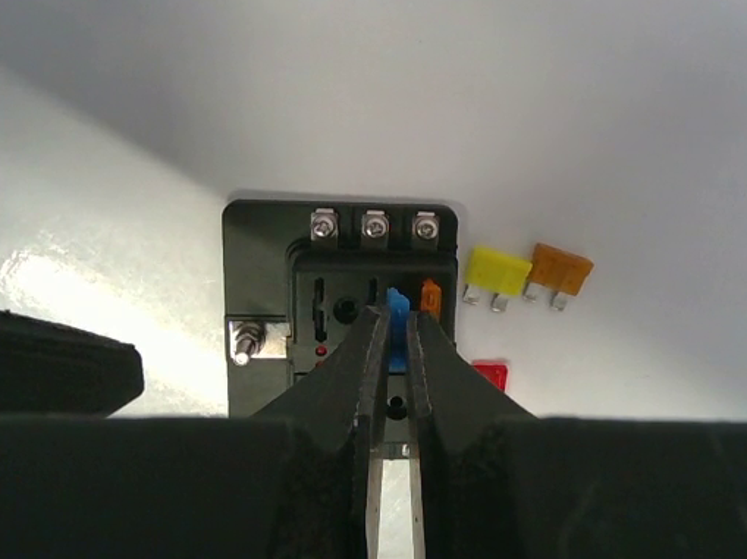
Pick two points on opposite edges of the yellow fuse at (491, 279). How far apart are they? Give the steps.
Physical size ≈ 1.9 cm
Endpoints: (466, 271), (523, 290)
Size in pixels = √((523 - 466)² + (290 - 271)²) = 60 px
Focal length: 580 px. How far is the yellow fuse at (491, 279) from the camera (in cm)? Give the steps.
Distance from the camera = focal length · physical size / size in pixels = 580 · 1.9 / 60 = 18.4 cm
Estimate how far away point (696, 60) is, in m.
0.172
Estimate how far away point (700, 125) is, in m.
0.176
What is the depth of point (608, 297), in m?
0.188
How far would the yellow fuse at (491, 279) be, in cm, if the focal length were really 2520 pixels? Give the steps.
Distance from the camera = focal length · physical size / size in pixels = 2520 · 1.9 / 60 = 79.8 cm
